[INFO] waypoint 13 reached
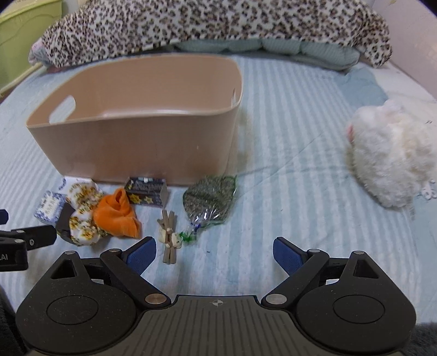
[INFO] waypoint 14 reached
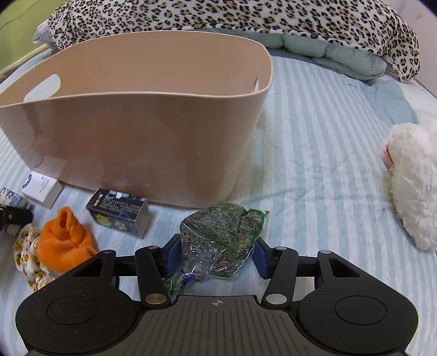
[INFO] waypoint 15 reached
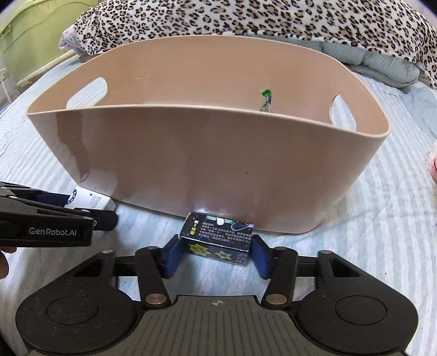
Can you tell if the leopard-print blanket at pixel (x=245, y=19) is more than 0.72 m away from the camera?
no
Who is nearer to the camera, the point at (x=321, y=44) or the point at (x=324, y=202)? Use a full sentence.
Between the point at (x=321, y=44) and the point at (x=324, y=202), the one closer to the camera is the point at (x=324, y=202).
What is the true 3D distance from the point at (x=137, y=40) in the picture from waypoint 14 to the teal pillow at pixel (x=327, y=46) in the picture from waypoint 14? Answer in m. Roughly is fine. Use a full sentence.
Taking depth into account, the point at (x=137, y=40) in the picture from waypoint 14 and the teal pillow at pixel (x=327, y=46) in the picture from waypoint 14 are 0.55 m apart.
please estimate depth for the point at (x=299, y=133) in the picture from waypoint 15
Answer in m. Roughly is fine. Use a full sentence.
The range from the camera to the point at (x=299, y=133) in the picture from waypoint 15 is 0.08 m.
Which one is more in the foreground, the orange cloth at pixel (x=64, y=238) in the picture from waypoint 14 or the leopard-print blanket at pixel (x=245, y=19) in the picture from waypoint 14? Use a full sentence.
In the comparison between the orange cloth at pixel (x=64, y=238) in the picture from waypoint 14 and the leopard-print blanket at pixel (x=245, y=19) in the picture from waypoint 14, the closer to the camera is the orange cloth.
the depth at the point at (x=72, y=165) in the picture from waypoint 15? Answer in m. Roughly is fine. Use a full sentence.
The estimated depth of the point at (x=72, y=165) in the picture from waypoint 15 from the camera is 0.15 m.
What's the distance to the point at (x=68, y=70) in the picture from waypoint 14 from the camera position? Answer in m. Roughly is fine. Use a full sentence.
The estimated depth of the point at (x=68, y=70) in the picture from waypoint 14 from the camera is 0.21 m.
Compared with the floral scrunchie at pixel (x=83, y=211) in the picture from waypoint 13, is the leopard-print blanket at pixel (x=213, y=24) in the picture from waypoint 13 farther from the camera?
yes
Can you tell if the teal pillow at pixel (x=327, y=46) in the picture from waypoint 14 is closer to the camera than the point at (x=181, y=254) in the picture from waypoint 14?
no
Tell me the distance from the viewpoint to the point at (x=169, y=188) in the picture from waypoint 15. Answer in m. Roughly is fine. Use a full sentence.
The point at (x=169, y=188) in the picture from waypoint 15 appears at a camera distance of 0.13 m.
